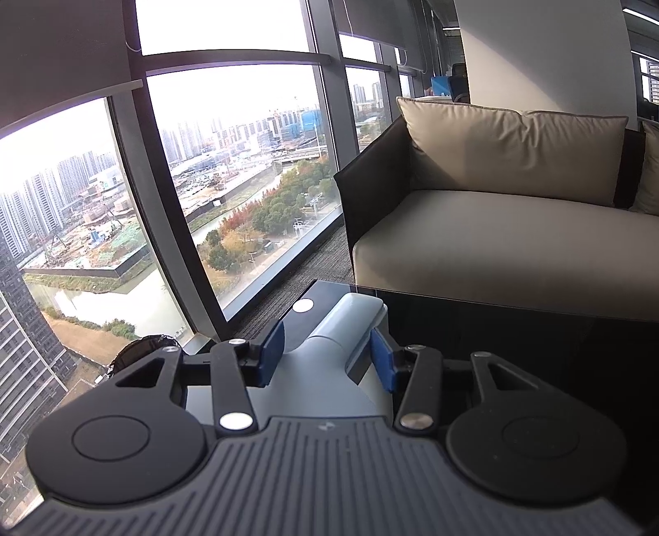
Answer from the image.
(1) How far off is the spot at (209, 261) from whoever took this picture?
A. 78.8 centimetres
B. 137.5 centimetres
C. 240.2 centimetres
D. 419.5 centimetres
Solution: B
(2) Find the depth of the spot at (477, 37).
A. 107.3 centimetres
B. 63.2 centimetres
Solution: A
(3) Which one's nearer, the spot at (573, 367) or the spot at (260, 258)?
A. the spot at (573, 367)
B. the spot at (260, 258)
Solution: A
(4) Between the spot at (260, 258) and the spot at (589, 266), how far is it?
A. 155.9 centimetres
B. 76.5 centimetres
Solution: A
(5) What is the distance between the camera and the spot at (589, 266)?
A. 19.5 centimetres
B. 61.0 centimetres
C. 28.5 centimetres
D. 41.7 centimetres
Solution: B
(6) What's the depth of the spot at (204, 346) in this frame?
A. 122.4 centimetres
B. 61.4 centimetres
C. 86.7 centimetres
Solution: A
